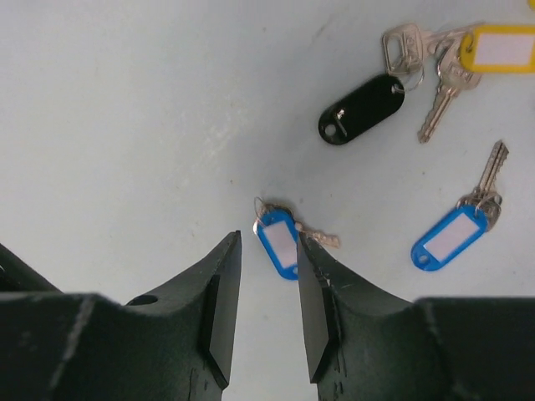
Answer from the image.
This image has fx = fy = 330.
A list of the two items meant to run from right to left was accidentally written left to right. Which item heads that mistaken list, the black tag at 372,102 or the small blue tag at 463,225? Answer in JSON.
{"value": "the black tag"}
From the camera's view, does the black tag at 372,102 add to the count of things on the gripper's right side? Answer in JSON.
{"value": "yes"}
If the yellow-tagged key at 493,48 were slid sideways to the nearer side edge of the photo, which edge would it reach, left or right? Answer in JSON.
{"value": "right"}
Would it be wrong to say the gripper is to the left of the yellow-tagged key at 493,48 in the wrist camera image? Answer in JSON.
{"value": "no"}
